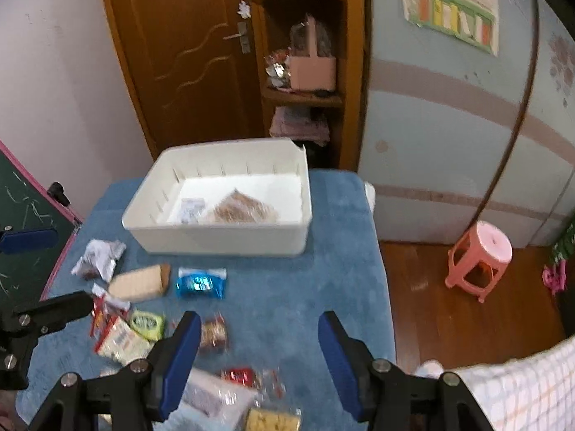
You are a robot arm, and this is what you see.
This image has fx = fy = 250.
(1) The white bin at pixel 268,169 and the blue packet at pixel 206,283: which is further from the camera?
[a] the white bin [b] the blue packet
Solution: a
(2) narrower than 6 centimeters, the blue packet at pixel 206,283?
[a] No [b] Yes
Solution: b
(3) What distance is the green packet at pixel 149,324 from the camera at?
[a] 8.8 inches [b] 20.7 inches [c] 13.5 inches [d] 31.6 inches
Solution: c
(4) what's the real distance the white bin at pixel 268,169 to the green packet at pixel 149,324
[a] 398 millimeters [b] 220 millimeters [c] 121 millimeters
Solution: a
